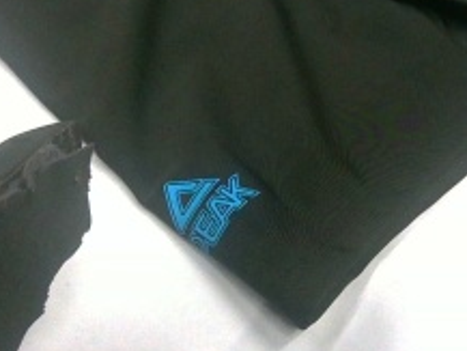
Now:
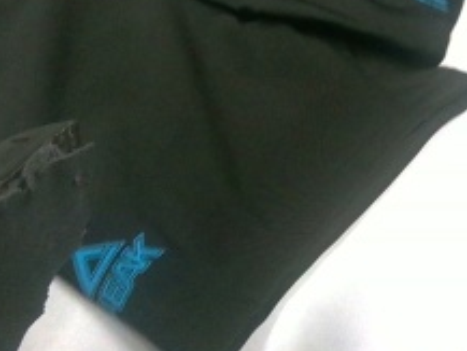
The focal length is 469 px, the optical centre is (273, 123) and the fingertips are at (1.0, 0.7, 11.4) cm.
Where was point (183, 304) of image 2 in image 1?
[279, 246]
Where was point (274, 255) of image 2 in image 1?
[371, 209]
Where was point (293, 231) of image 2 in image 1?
[390, 189]
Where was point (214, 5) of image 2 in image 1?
out of view
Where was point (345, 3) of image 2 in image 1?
out of view
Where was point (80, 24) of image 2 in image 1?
out of view
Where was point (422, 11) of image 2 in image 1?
out of view
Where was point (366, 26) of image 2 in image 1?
out of view
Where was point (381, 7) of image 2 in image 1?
out of view
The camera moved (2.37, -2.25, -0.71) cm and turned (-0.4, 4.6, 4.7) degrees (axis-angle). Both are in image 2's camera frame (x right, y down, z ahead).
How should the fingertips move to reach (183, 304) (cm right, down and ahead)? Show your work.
In image 1: (279, 246)
Lens distortion: small
With the camera's turn undone = (279, 246) rotated by (0.4, -4.6, -4.7) degrees = (251, 243)
Shift in x = 251 - 183 = 68 px
Pixels from centre = 251 - 273 = -22 px
Depth = (focal length * move right - pixels from centre * move ahead) / shift = (469 * 2.37 - (-22) * (-0.71)) / 68 = (1111.53 - 15.62) / 68 = 1095.91 / 68 = 16.1 cm
Right of the camera = (x - centre x) * depth / focal length = (183 - 273) * 16.1 / 469 = -3.1 cm
Down from the camera = (y - centre y) * depth / focal length = (304 - 123) * 16.1 / 469 = 6.2 cm
Offset = (right, down, depth) - fingertips = (-3.1, 6.2, 16.1) - (1.0, 0.7, 11.4) = (-4.1, 5.5, 4.7) cm
If I closed now, would that point be between the fingertips? no
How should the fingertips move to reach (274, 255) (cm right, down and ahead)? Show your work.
In image 1: (371, 209)
Lens distortion: small
With the camera's turn undone = (371, 209) rotated by (0.4, -4.6, -4.7) degrees = (339, 198)
Shift in x = 339 - 274 = 65 px
Pixels from centre = 339 - 273 = 66 px
Depth = (focal length * move right - pixels from centre * move ahead) / shift = (469 * 2.37 - 66 * (-0.71)) / 65 = (1111.53 - (-46.86)) / 65 = 1158.39 / 65 = 17.8 cm
Right of the camera = (x - centre x) * depth / focal length = (274 - 273) * 17.8 / 469 = 0.0 cm
Down from the camera = (y - centre y) * depth / focal length = (255 - 123) * 17.8 / 469 = 5.0 cm
Offset = (right, down, depth) - fingertips = (0.0, 5.0, 17.8) - (1.0, 0.7, 11.4) = (-1.0, 4.3, 6.4) cm
If I closed now, would that point be between the fingertips? no
